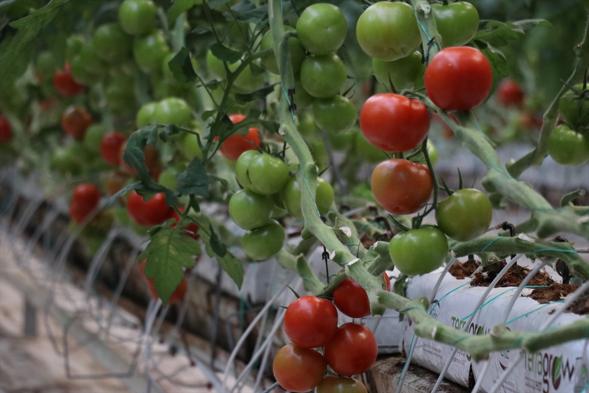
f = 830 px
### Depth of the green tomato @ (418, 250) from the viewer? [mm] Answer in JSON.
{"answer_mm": 807}

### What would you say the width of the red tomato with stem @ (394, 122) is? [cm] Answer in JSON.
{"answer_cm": 6.9}

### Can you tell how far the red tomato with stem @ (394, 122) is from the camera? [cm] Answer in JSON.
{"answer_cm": 80.9}

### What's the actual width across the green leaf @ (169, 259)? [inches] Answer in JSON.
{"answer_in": 2.7}

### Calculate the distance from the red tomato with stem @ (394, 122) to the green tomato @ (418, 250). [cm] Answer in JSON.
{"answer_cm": 12.7}

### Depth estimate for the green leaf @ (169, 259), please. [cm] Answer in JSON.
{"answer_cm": 111.0}

